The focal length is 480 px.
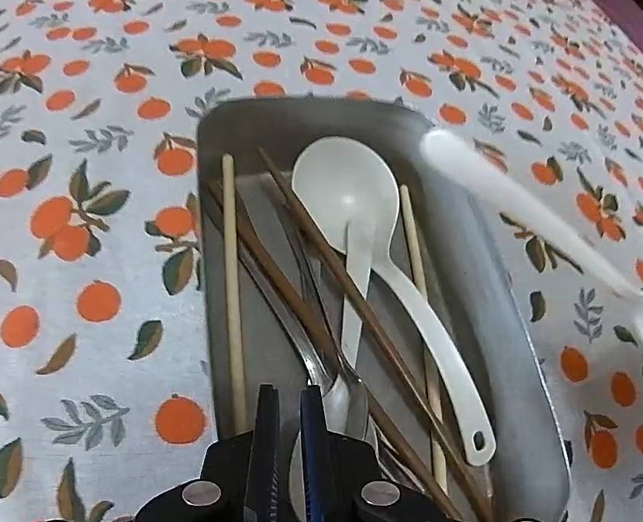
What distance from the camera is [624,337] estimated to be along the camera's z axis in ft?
0.839

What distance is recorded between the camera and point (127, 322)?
203mm

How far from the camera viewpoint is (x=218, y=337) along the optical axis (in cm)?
20.7

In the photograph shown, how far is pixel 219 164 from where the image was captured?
0.233 metres

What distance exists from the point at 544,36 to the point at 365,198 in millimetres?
408

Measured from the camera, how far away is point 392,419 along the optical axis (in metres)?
0.201

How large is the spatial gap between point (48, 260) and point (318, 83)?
214 mm

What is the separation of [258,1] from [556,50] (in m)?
0.329

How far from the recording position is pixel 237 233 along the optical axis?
0.231m

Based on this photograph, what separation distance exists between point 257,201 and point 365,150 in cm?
6.3

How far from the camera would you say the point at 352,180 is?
9.45 inches

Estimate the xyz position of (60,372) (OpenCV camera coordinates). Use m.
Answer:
(-0.114, 0.048, 0.183)

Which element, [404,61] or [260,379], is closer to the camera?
[260,379]

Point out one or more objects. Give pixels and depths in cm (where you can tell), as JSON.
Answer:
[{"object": "metal tray", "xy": [511, 316], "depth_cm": 18.5}, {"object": "white ladle spoon", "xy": [350, 205], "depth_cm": 23.7}, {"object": "metal spoon", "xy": [331, 383]}, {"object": "light bamboo chopstick", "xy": [232, 290], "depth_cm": 21.2}]

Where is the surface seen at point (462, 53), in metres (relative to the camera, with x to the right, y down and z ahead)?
(0.129, -0.187, 0.390)

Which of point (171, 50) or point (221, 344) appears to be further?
point (171, 50)

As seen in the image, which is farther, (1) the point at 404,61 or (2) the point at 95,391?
(1) the point at 404,61

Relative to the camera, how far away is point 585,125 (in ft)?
1.239
